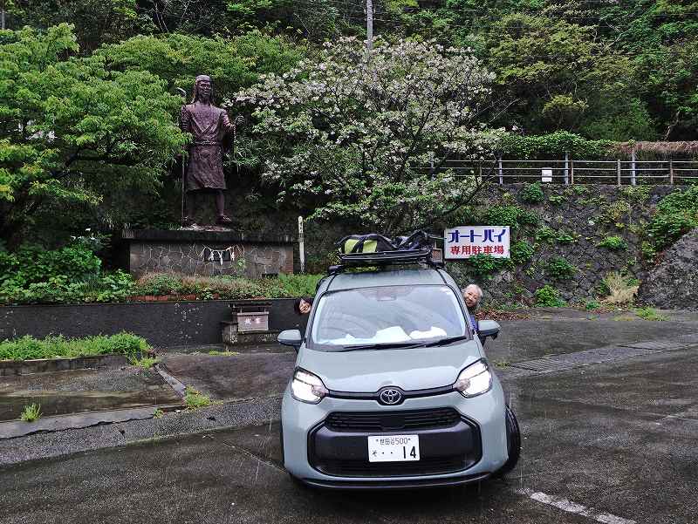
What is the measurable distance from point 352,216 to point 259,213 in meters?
3.88

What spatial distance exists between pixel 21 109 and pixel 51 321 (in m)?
3.94

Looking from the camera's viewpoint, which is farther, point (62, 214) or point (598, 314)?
point (598, 314)

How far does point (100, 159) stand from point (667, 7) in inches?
1118

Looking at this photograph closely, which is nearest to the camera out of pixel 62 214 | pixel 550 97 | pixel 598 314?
pixel 62 214

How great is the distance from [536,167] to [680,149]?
603 centimetres

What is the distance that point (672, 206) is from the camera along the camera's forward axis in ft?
65.3

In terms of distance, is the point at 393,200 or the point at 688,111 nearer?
the point at 393,200

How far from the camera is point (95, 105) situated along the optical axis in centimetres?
1027

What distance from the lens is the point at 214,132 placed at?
43.7 feet

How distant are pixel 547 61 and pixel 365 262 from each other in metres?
22.5

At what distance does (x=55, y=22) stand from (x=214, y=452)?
814 inches

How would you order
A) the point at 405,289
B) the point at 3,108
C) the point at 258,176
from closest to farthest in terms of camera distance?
the point at 405,289 < the point at 3,108 < the point at 258,176

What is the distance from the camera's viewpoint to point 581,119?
25.0 m

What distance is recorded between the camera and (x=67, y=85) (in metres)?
10.2

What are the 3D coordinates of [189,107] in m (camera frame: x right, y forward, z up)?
(-3.76, 13.19, 3.65)

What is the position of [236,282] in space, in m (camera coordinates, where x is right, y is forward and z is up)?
(-2.39, 11.80, -0.44)

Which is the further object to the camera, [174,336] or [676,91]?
[676,91]

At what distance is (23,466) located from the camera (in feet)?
15.8

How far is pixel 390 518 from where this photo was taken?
3553mm

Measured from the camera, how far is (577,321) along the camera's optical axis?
14.2 meters

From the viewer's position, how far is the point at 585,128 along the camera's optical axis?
24969mm

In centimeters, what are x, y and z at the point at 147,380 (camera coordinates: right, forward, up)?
(-279, 774, -165)
